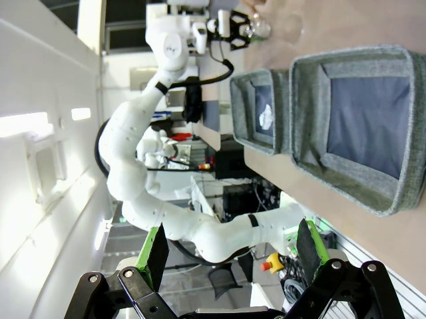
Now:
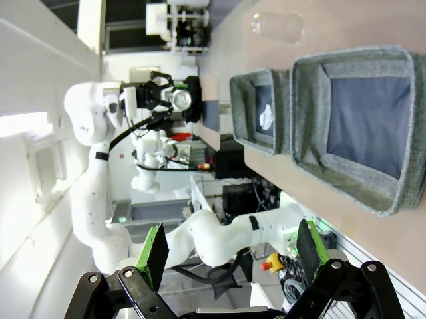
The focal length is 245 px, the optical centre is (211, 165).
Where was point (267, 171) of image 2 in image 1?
[267, 171]
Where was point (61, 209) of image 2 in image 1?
[61, 209]
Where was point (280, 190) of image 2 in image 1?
[280, 190]
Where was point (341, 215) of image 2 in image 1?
[341, 215]
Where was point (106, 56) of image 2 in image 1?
[107, 57]
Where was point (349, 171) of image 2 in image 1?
[349, 170]
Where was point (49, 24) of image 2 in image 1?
[49, 24]
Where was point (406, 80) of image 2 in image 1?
[405, 79]
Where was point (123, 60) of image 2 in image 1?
[123, 60]
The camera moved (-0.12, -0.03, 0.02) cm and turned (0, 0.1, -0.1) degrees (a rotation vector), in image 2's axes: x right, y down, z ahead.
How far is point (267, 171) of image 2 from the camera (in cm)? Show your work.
In image 1: (267, 171)
Lens distortion: small
With the camera's turn undone = (267, 171) rotated by (0, -0.1, 0.1) degrees = (267, 171)
Shift in x = 267 - 267 = 0 px, too small to triangulate
Estimated depth ≈ 79.0 cm
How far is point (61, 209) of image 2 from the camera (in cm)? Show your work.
In image 1: (61, 209)
Lens distortion: too large to triangulate
Estimated depth ≈ 268.8 cm
